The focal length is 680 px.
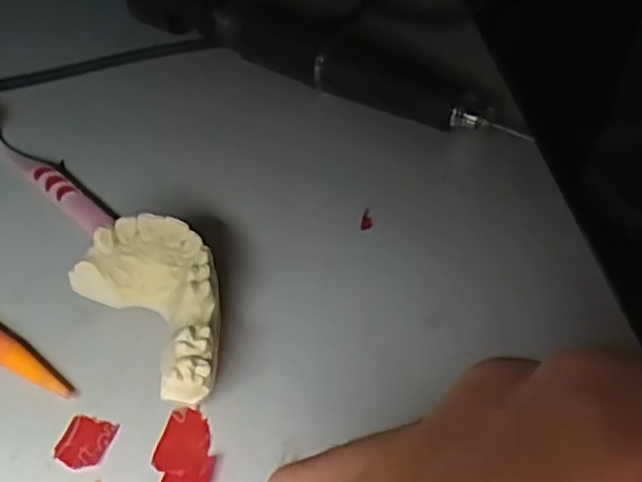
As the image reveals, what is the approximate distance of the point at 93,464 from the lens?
0.20 meters

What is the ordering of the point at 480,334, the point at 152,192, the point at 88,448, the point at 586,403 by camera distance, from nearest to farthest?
the point at 586,403
the point at 88,448
the point at 480,334
the point at 152,192

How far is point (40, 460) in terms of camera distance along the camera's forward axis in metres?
0.20

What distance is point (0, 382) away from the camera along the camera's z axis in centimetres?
22.1

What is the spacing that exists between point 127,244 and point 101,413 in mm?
54

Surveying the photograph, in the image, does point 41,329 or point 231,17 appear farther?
point 231,17

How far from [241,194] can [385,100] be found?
7.3cm

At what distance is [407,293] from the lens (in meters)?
0.24

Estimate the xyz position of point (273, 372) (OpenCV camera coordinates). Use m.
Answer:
(-0.016, 0.043, 0.223)

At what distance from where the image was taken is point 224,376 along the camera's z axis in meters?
0.22

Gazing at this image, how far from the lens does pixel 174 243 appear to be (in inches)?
9.01

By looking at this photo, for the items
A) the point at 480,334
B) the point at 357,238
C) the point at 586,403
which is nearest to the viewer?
the point at 586,403

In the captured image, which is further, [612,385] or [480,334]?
[480,334]

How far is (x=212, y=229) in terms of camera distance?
0.26 m

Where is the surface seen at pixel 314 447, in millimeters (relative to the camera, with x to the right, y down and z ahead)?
(-2, 62, 205)

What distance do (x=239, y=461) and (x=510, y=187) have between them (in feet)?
0.48

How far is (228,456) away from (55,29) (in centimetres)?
24.8

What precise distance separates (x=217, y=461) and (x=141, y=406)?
3.2cm

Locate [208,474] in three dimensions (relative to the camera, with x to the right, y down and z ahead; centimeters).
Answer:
(-3.2, 6.8, 19.8)

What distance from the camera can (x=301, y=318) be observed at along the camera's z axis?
0.773ft

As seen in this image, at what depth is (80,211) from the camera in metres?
0.27

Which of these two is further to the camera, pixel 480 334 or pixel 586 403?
pixel 480 334
